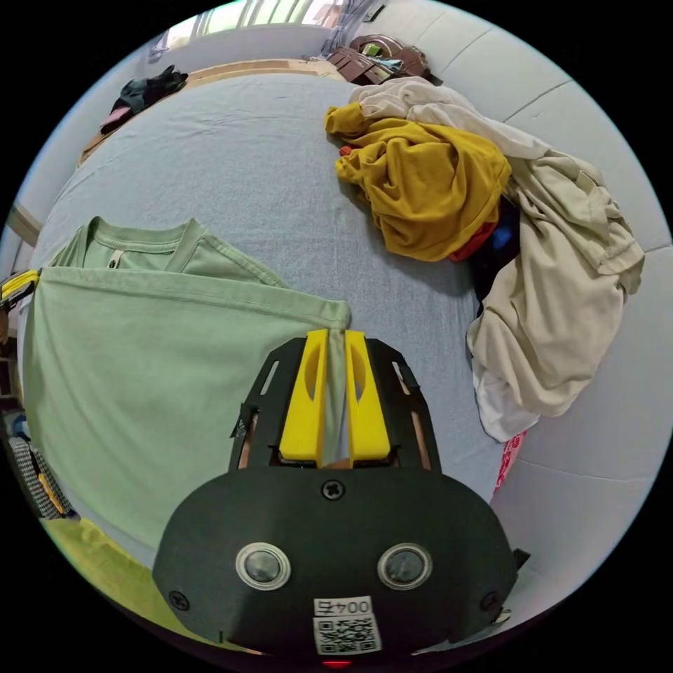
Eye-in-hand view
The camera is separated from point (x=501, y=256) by 221 mm.
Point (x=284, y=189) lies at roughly 205 mm from the camera.
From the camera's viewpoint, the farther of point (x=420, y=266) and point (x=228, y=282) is point (x=420, y=266).
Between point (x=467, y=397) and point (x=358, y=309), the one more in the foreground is point (x=358, y=309).
